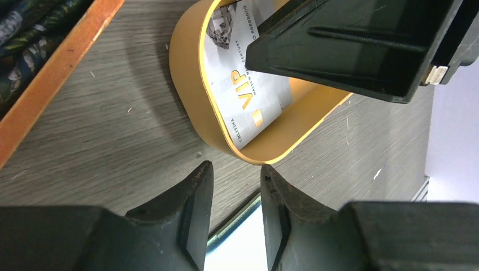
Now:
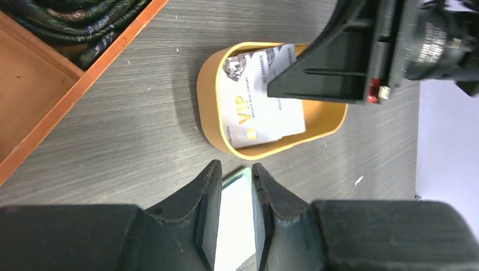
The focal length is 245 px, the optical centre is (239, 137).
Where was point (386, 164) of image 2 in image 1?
[401, 151]
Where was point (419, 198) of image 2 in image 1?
[427, 178]
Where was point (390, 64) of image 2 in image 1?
moved
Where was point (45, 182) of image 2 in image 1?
out of view
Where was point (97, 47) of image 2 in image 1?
[14, 74]
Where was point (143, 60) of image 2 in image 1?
[115, 68]
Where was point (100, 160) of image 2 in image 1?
hidden
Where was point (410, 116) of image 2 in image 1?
[426, 94]
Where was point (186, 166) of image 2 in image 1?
hidden
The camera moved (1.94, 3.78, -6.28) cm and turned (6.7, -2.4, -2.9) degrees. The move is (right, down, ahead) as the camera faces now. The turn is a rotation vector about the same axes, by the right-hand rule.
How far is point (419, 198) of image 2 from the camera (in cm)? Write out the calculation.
In image 1: (427, 178)
Lens distortion: small
With the camera's turn undone = (427, 178) rotated by (-6.7, 2.4, 2.9) degrees = (447, 221)
Parallax in x = 447 - 419 = 28 px
Pixels from centre = 447 - 239 = 208 px
Depth = (focal length · move right - pixels from centre · move ahead) / parallax = (245 · 1.94 - 208 · (-6.28)) / 28 = (475.3 - (-1306.24)) / 28 = 1781.54 / 28 = 63.6 cm
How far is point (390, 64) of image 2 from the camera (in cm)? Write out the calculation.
In image 1: it moved, so can't triangulate
Estimated depth ≈ 18.9 cm
